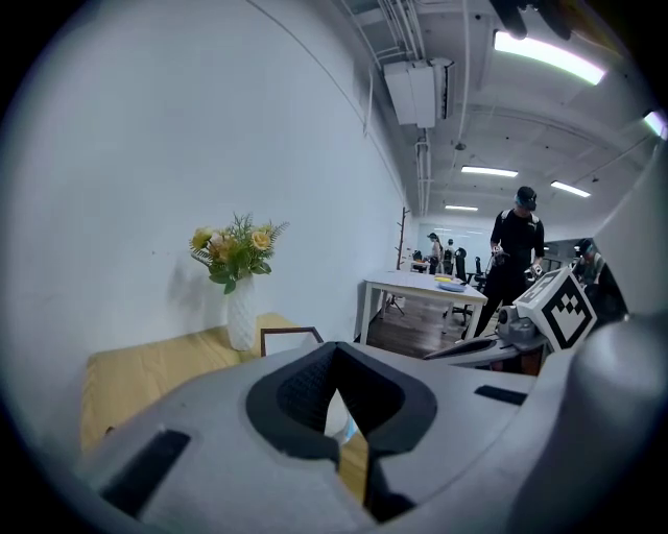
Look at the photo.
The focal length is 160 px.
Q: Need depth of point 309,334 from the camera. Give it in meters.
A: 0.344 meters
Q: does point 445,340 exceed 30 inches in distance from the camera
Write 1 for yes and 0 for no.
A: 1
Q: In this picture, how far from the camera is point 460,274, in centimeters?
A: 213.1 centimeters
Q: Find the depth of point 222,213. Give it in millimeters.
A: 388 millimeters
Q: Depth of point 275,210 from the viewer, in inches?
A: 21.5 inches
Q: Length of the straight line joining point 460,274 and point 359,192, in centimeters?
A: 218.2 centimeters
